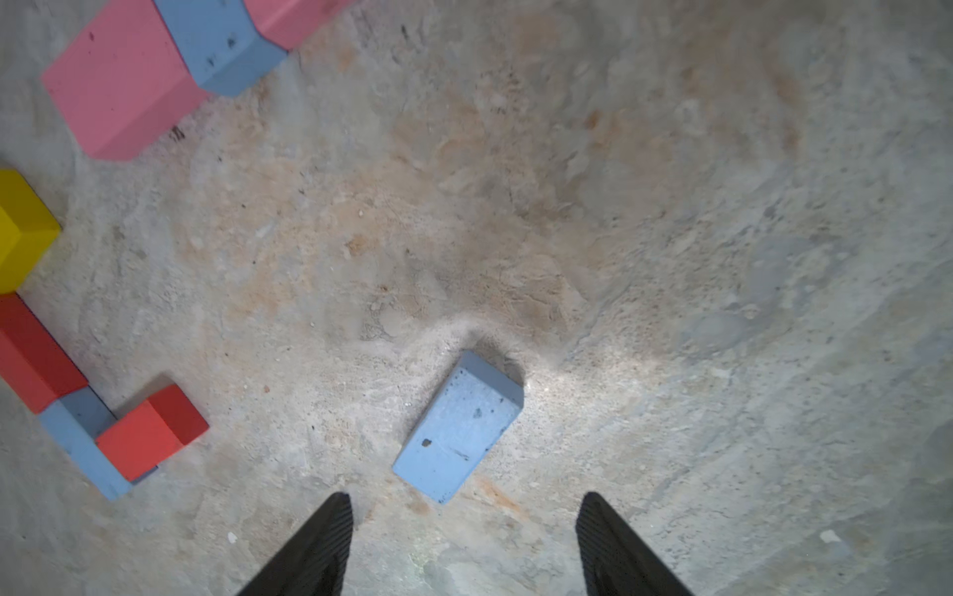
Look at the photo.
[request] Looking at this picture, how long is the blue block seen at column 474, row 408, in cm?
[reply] 6.2 cm.
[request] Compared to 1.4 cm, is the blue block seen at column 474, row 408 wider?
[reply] Yes.
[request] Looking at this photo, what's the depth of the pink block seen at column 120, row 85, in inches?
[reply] 4.6 in.
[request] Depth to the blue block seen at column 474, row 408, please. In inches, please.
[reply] 5.1 in.
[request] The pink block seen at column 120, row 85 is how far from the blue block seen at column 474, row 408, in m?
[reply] 0.167 m.
